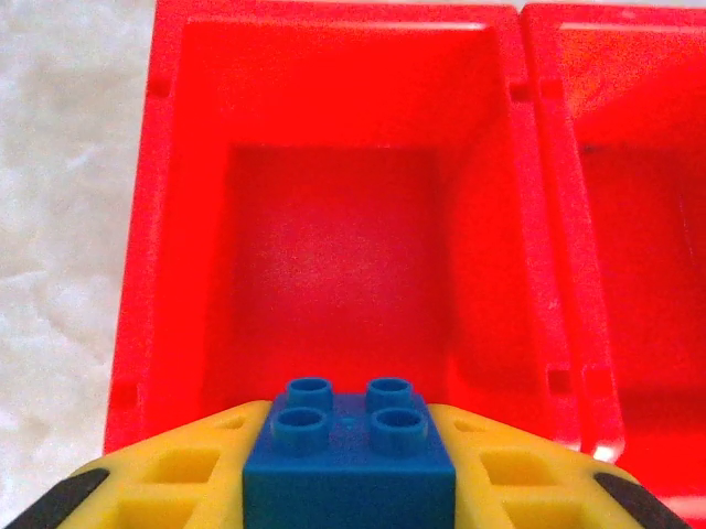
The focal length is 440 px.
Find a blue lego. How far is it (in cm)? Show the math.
Pixel: (342, 462)
Edge pixels: (250, 453), (446, 453)
Apparent size = 446 - 250 = 196 px
Physical size: about 3.1 cm
Depth = focal length * physical size / apparent size = 440 * 3.1 / 196 = 7.0 cm
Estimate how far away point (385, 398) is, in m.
0.08
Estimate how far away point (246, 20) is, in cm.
14.0
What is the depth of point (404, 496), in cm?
6.4
